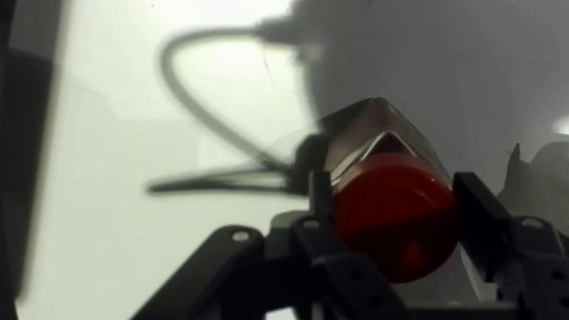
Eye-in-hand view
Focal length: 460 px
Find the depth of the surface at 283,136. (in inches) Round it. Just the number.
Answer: 10
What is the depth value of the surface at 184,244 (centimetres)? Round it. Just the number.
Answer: 29
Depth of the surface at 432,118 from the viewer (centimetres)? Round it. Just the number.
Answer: 25
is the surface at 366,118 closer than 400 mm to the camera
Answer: Yes.
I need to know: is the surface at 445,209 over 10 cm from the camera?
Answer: Yes.
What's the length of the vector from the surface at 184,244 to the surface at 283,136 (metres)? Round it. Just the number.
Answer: 0.09
